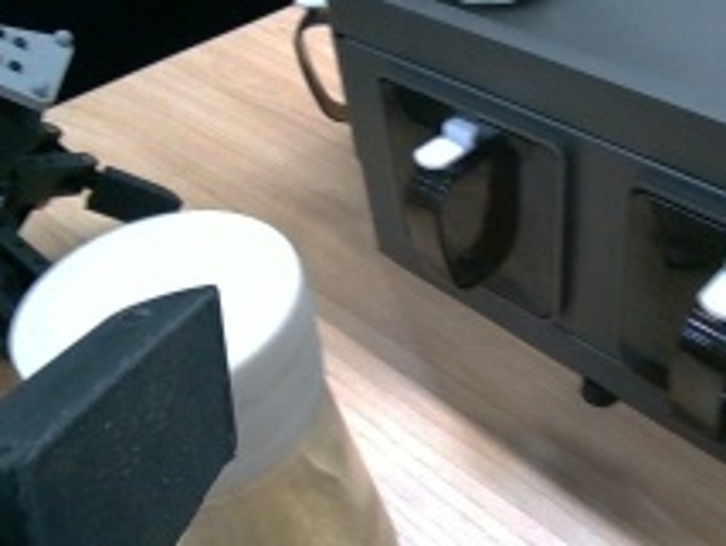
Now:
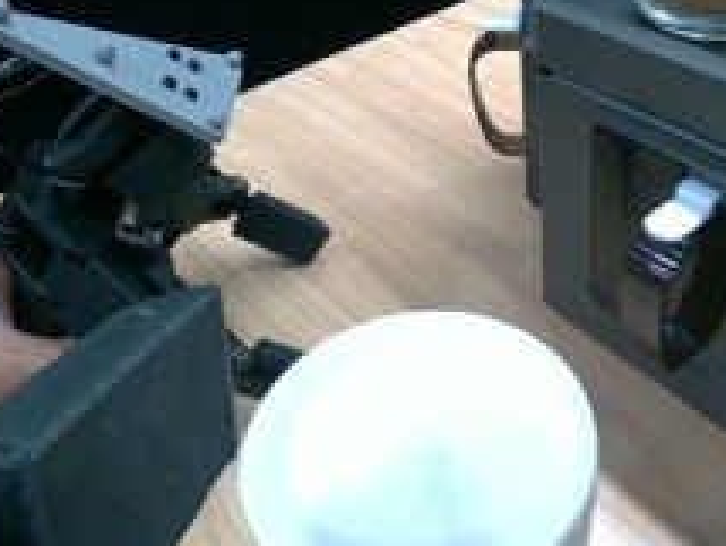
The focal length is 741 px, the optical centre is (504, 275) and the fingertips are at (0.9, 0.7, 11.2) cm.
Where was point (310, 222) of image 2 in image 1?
[162, 193]
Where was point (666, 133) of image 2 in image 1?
[434, 81]
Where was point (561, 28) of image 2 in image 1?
out of view
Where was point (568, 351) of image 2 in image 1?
[400, 291]
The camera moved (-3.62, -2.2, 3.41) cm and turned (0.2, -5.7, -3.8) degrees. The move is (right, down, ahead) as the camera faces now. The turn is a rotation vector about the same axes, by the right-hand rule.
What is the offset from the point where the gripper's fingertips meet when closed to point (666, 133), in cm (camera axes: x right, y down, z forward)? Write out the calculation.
Same point in image 1: (434, 81)
Lens distortion: small
Corrected for the turn = (434, 81) rotated by (-0.2, 5.7, 3.8) degrees = (521, 83)
Disparity in x = 521 − 666 = -145 px
Pixels from centre = 521 − 504 = 17 px
Depth = (focal length × move right − pixels from centre × move ahead) ÷ disparity = (741 × (-3.62) − 17 × 3.41) ÷ (-145) = (-2682.42 − 57.97) ÷ (-145) = -2740.39 ÷ (-145) = 18.9 cm
Right of the camera = (x − centre x) × depth ÷ focal length = (666 − 504) × 18.9 ÷ 741 = 4.1 cm
Down from the camera = (y − centre y) × depth ÷ focal length = (133 − 275) × 18.9 ÷ 741 = -3.6 cm
Offset = (right, down, depth) − fingertips = (4.1, -3.6, 18.9) − (0.9, 0.7, 11.2) = (3.2, -4.3, 7.7) cm
Between the fingers? no
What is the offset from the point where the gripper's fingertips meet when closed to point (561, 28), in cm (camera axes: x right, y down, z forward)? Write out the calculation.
Same point in image 1: out of view, so can't triangulate
Depth by eye ≈ 20.4 cm
Right of the camera = (x − centre x) × depth ÷ focal length = (561 − 504) × 20.4 ÷ 741 = 1.6 cm
Down from the camera = (y − centre y) × depth ÷ focal length = (28 − 275) × 20.4 ÷ 741 = -6.8 cm
Offset = (right, down, depth) − fingertips = (1.6, -6.8, 20.4) − (0.9, 0.7, 11.2) = (0.7, -7.5, 9.2) cm
Between the fingers? no
